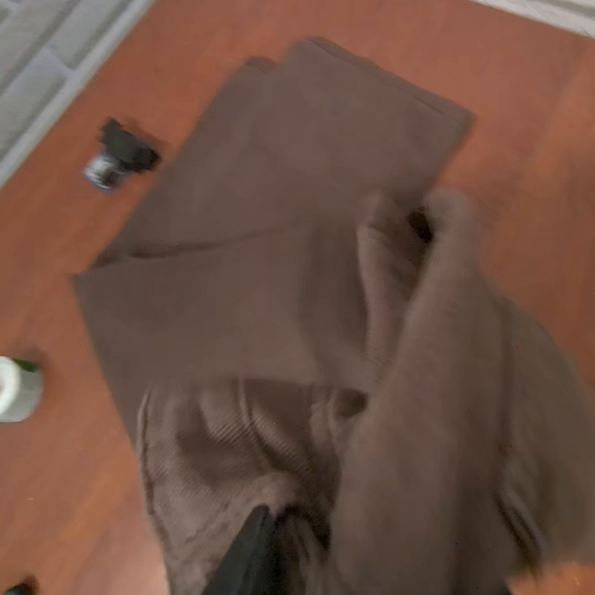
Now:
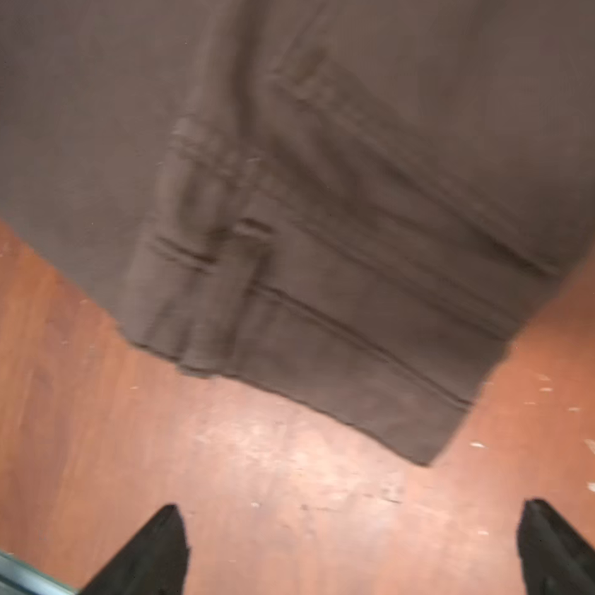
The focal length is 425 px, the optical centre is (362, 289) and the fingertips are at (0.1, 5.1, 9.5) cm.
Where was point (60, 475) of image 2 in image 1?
out of view
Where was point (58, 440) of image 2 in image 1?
out of view
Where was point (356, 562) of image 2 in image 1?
out of view
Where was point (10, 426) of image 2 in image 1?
[68, 571]
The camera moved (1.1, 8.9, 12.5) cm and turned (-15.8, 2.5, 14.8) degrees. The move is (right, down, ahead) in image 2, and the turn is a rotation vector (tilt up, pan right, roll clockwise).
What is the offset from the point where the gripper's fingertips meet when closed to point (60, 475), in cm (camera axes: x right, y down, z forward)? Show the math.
Match in image 1: out of view, so can't triangulate
Depth by eye ~ 24.9 cm
Right of the camera ~ -17.7 cm
Down from the camera ~ 10.2 cm
Offset = (right, down, depth) - fingertips = (-17.7, 10.2, 24.9) - (0.1, 5.1, 9.5) = (-17.8, 5.1, 15.4) cm
Between the fingers? no
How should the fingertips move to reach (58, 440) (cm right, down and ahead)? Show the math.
Match in image 1: out of view, so can't triangulate
Depth by eye ~ 25.0 cm
Right of the camera ~ -17.9 cm
Down from the camera ~ 8.3 cm
Offset = (right, down, depth) - fingertips = (-17.9, 8.3, 25.0) - (0.1, 5.1, 9.5) = (-18.0, 3.2, 15.5) cm
Between the fingers? no
